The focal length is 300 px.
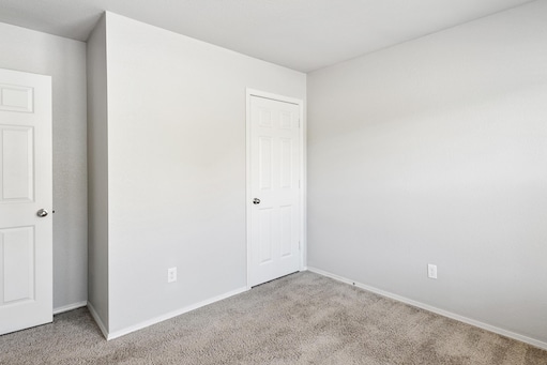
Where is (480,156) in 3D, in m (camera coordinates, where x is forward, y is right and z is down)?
(2.25, 1.64, -0.21)

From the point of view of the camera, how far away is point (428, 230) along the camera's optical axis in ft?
8.53

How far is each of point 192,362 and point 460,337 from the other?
193 cm

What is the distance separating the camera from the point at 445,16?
2.19 metres

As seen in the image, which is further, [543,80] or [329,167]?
[329,167]

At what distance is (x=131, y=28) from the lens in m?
2.44

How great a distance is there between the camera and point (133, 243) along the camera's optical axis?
2.52 meters

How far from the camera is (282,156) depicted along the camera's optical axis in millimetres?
3515

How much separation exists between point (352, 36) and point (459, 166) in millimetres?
1467

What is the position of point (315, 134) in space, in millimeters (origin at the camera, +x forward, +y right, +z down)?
(3619, 521, -594)

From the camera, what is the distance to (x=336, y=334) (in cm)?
233

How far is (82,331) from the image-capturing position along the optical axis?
2.54 m

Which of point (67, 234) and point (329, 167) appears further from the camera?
point (329, 167)

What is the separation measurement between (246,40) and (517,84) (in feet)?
7.34

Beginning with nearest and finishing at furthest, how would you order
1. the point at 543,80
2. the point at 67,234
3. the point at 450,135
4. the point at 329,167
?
the point at 543,80
the point at 450,135
the point at 67,234
the point at 329,167

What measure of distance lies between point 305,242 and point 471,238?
1904mm

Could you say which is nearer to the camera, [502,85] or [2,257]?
[502,85]

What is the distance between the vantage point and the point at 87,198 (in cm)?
296

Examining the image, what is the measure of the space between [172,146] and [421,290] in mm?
2569

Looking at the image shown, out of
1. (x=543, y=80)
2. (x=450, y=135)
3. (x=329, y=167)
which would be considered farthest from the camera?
(x=329, y=167)

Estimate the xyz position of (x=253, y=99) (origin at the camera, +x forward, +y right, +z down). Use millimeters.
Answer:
(3219, -206, -901)

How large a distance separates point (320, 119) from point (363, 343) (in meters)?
2.35

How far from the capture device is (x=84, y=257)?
2.99 metres
